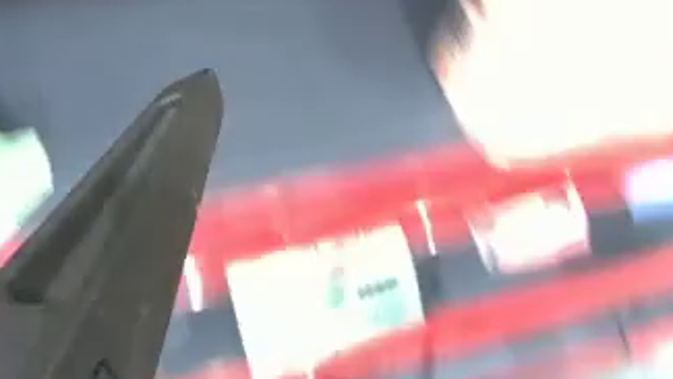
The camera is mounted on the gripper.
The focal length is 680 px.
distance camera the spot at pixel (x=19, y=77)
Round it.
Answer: I'd say 34 cm.
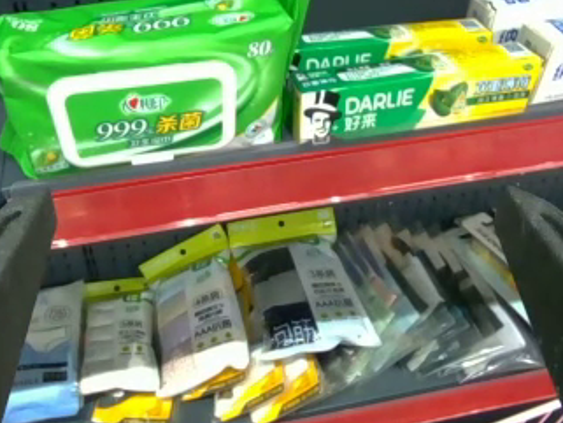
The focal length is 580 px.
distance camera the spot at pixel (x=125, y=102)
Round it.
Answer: I'd say 36 cm.
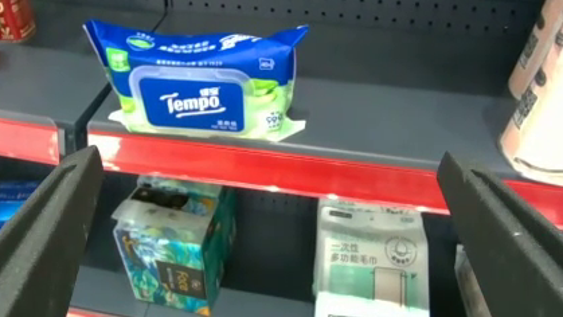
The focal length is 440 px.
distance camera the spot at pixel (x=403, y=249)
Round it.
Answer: I'd say 73 cm.
